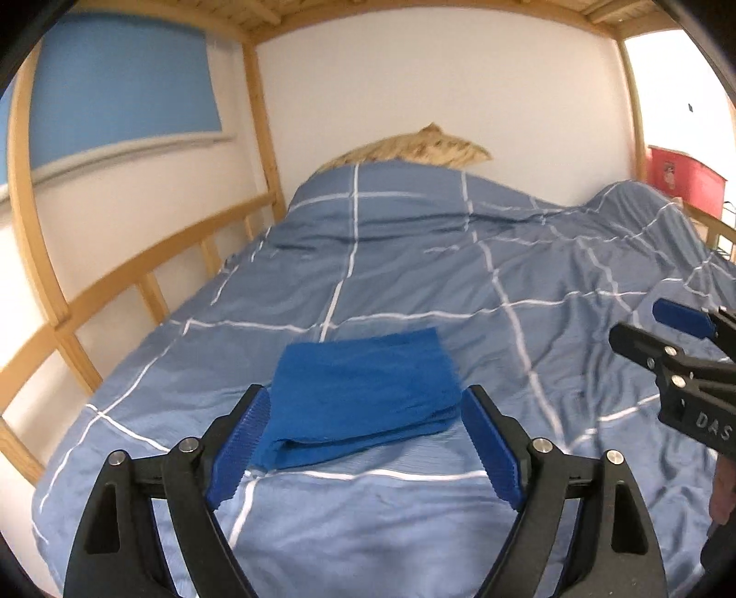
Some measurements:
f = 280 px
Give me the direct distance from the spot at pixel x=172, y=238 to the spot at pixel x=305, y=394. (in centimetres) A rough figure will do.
The distance separating the spot at pixel x=172, y=238 and the spot at pixel x=305, y=394 is roughly 65 centimetres.
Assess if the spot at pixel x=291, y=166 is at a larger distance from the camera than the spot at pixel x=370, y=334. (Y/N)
Y
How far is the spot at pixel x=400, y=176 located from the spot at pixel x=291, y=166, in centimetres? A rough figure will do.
The estimated distance from the spot at pixel x=291, y=166 to the spot at pixel x=400, y=176 is 69 centimetres.
